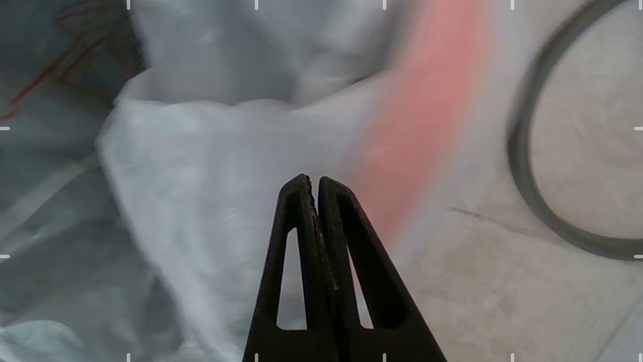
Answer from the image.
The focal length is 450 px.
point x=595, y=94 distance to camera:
16.1 inches
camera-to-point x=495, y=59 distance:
15.8 inches
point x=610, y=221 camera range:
17.5 inches
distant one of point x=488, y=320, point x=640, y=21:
Point x=488, y=320
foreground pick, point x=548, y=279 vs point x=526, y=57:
Point x=526, y=57
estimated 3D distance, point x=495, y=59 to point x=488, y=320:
10.6 inches
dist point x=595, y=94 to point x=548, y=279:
7.3 inches
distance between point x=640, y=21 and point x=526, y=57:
3.4 inches
